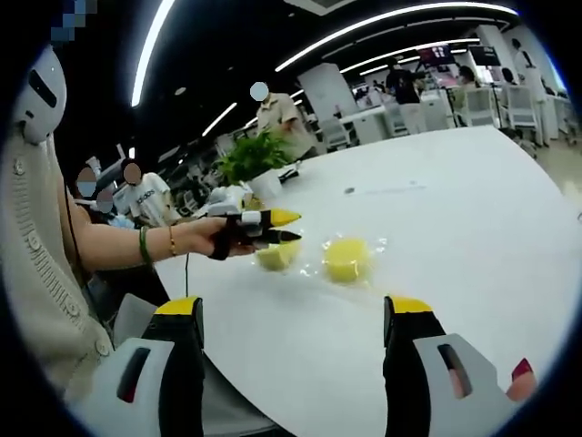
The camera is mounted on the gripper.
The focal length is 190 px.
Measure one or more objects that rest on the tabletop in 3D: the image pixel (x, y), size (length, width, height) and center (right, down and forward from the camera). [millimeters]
1. yellow sponge: [346, 259]; [77, 62, 40]; [103, 77, 325] mm

